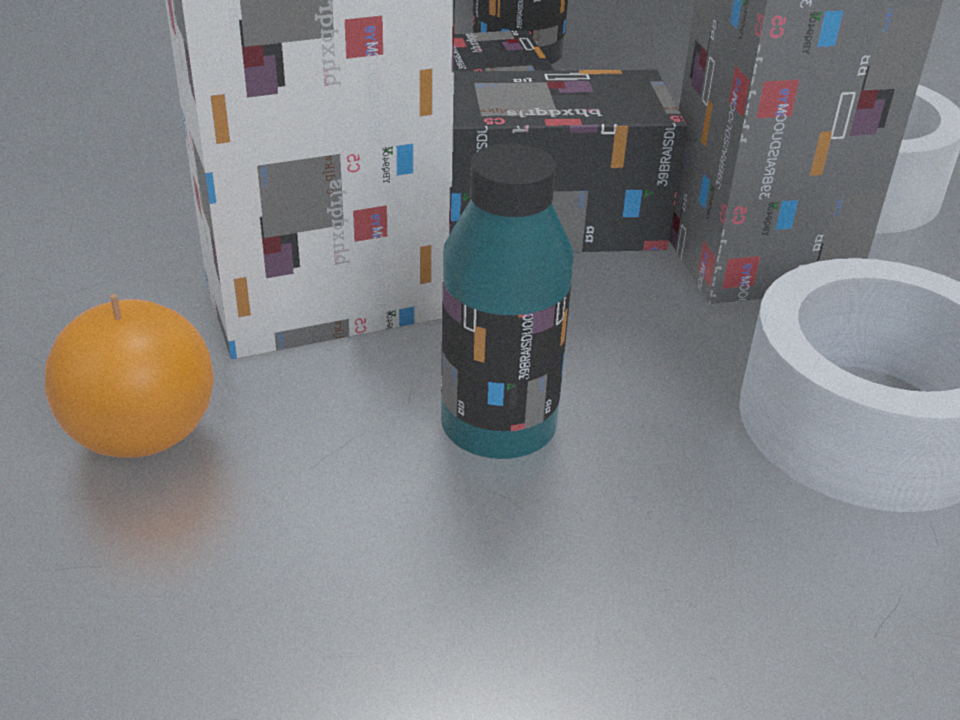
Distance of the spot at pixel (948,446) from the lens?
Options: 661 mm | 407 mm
407 mm
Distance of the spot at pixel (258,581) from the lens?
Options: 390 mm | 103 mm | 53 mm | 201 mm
390 mm
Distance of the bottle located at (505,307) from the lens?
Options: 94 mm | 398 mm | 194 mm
398 mm
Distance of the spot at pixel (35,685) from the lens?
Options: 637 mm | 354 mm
354 mm
